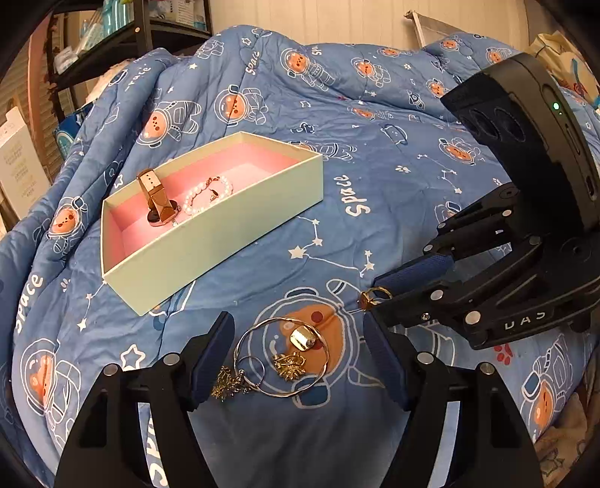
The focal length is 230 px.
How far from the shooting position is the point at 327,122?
1.321 ft

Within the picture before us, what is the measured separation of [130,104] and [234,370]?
0.41 meters

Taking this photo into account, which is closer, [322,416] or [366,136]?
[322,416]

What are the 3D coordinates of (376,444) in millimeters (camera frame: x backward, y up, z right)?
(-79, -94, 38)

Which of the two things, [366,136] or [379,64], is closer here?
[366,136]

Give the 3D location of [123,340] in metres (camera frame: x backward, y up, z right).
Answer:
(-0.123, -0.064, -0.129)

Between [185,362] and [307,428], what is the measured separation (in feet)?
0.23

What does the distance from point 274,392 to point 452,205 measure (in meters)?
0.26

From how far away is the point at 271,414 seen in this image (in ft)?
0.32

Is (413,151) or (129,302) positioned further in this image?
(413,151)

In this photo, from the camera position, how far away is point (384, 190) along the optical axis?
23.4cm

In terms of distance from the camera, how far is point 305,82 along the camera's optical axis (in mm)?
405

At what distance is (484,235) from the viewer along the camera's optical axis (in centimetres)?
11.6

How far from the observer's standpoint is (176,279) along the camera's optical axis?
0.497 feet

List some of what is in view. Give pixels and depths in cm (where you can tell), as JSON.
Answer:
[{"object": "thin bangle", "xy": [282, 355]}, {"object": "small gold clip", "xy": [302, 338], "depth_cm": 12.9}, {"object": "blue astronaut-print bedspread", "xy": [375, 157], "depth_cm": 29.2}]

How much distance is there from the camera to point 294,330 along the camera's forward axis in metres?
0.13

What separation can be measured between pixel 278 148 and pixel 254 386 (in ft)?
0.73

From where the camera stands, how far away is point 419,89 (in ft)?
1.50
